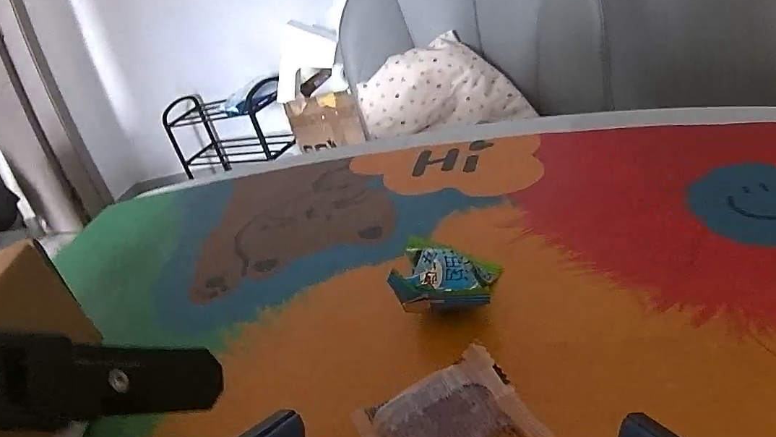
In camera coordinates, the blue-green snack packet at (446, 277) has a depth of 0.238 m.
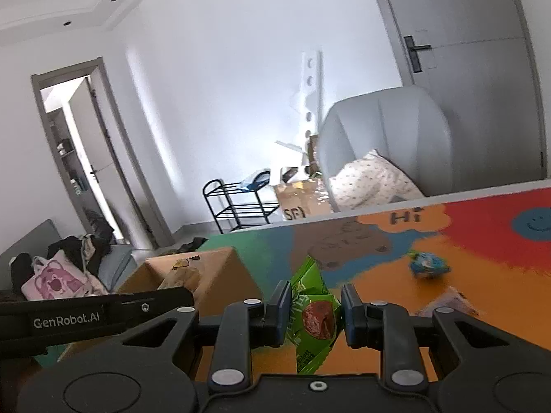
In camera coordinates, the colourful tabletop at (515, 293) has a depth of 0.264 m.
